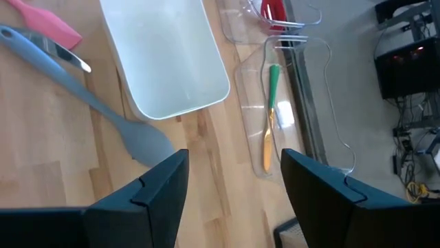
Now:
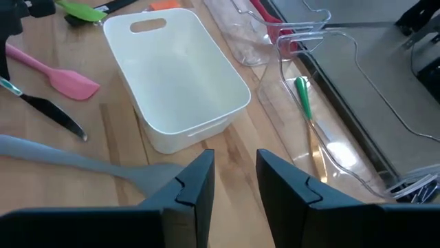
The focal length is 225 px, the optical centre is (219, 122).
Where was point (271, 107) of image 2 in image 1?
[243, 90]
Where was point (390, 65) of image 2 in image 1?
[359, 42]
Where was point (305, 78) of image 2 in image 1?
[280, 67]
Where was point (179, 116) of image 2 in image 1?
[159, 85]
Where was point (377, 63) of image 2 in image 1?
[350, 37]
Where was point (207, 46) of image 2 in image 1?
[200, 24]
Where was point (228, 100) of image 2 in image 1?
[208, 81]
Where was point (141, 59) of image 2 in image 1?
[129, 13]
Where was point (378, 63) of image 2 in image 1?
[350, 37]
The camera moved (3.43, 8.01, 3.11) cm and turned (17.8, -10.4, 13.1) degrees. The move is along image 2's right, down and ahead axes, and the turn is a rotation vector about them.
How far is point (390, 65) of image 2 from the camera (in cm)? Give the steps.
In image 1: (359, 42)
Lens distortion: small
Without the rotation = (359, 42) rotated by (-17.8, 10.4, -13.1) degrees = (391, 74)
Shift in y = 74 - 65 = 9 px, too small to triangulate
Depth by eye ≈ 216.4 cm
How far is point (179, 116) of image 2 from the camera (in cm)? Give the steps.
In image 1: (159, 85)
Lens distortion: small
Without the rotation = (159, 85) rotated by (-17.8, 10.4, -13.1) degrees = (202, 165)
Shift in y = 165 - 116 = 49 px
Pixels from centre = 165 - 122 = 43 px
Depth = (focal length · move down - pixels from centre · move ahead) / shift = (225 · 8.01 - 43 · 3.11) / 49 = (1802.25 - 133.73) / 49 = 1668.52 / 49 = 34.1 cm
